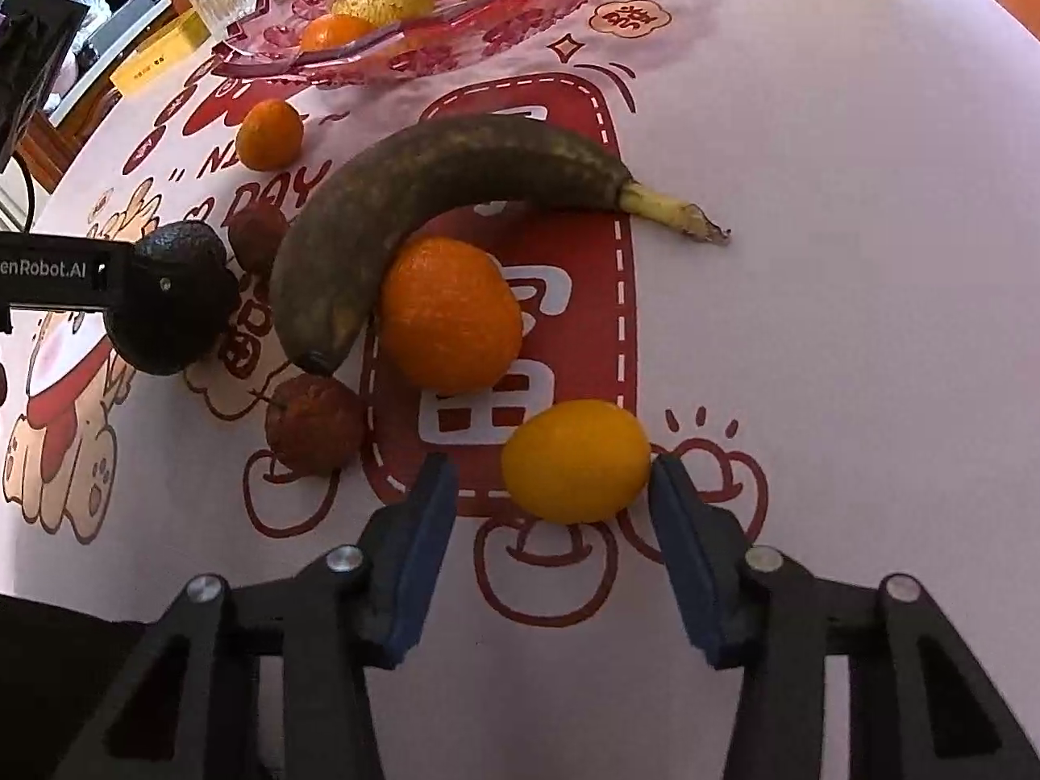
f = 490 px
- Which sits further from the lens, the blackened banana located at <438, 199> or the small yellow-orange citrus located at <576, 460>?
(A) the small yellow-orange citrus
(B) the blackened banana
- B
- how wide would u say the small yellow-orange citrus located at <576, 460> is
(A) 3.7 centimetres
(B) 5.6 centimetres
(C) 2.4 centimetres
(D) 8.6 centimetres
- A
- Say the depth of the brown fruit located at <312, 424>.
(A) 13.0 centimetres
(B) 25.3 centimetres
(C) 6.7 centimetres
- A
